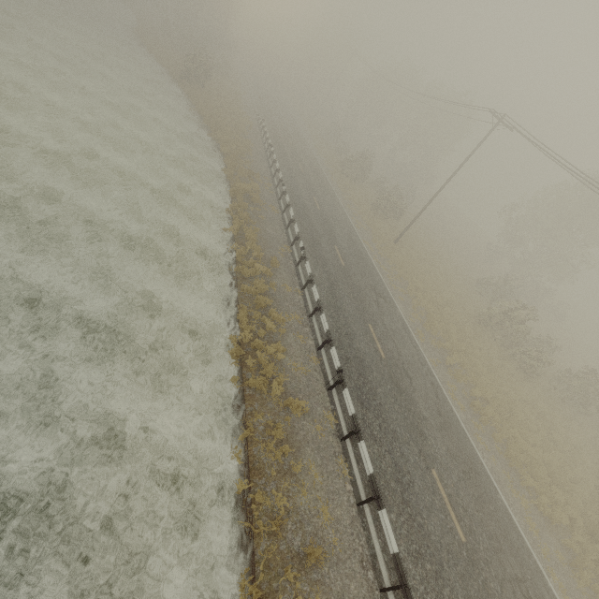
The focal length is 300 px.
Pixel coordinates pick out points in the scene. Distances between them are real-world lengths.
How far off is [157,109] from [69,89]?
645 cm

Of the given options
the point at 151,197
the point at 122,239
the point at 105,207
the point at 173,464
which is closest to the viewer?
the point at 173,464

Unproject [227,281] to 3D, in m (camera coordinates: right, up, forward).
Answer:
(-3.53, 0.90, 14.77)

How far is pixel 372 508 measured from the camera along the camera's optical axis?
9641 mm

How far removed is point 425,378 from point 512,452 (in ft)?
17.1

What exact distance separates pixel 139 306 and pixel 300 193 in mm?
18252

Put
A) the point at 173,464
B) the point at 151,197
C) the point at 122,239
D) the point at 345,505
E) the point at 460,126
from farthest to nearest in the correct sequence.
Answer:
the point at 460,126 → the point at 151,197 → the point at 122,239 → the point at 345,505 → the point at 173,464

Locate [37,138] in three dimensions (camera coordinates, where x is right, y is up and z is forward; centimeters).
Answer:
(-1399, 858, 1602)

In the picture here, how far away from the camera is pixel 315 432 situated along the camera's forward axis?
35.4 feet

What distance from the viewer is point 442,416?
1429cm

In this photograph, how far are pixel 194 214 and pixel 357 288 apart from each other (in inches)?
428

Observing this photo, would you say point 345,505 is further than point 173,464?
Yes

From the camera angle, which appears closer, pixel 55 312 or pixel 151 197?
pixel 55 312

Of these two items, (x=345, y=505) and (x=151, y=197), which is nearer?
(x=345, y=505)

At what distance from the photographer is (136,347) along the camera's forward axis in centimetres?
1048

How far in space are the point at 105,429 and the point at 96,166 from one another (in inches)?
591

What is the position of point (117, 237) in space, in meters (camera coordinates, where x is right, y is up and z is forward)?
(-8.31, 2.84, 13.68)

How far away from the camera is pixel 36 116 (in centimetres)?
1733

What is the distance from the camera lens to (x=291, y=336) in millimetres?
13617

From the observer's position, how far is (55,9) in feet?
104

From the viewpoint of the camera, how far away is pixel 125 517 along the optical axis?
7.40 m

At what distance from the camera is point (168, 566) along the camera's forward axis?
7.16 m
